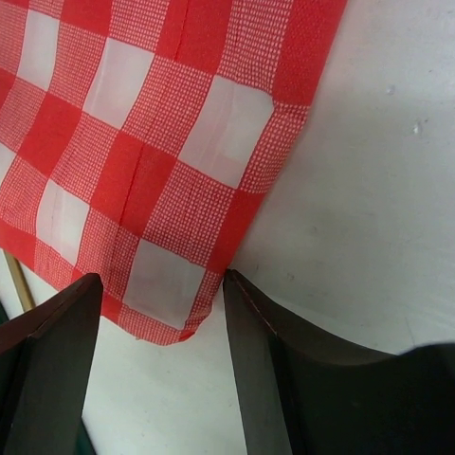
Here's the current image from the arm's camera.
Are the gripper fingertips closer than 78 mm to the cloth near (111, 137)? yes
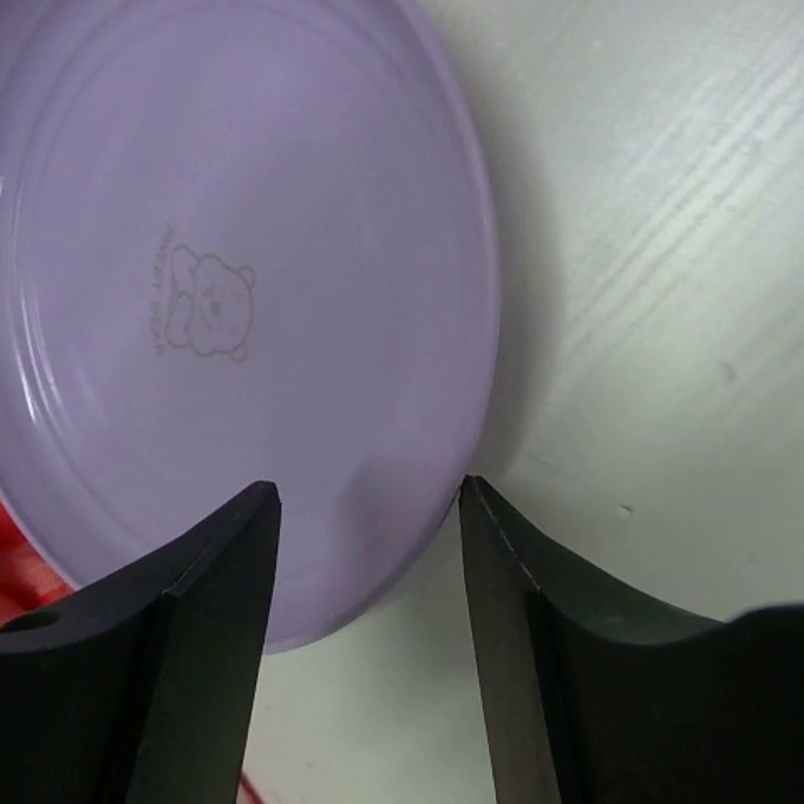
Are the gripper fingertips closer than 70 mm to the plate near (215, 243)? no
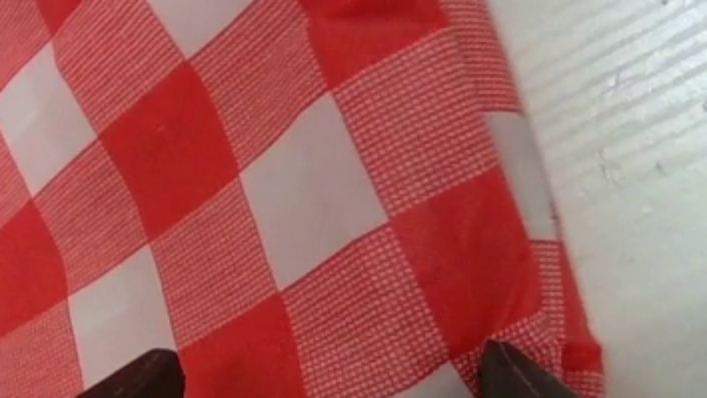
Are the gripper fingertips closer than 190 mm to the cloth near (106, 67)? yes
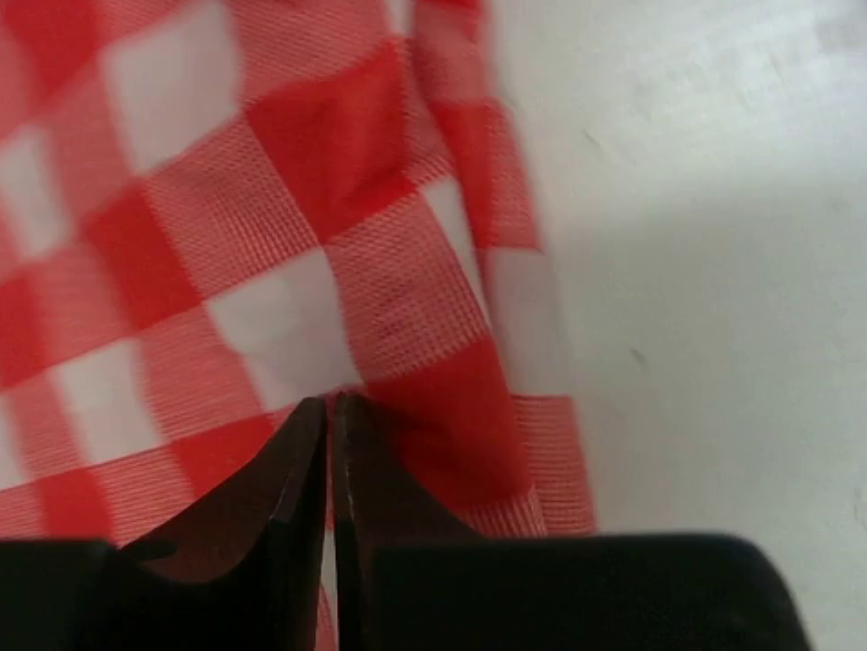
Are the gripper fingertips closer than 50 mm to the cloth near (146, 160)? no
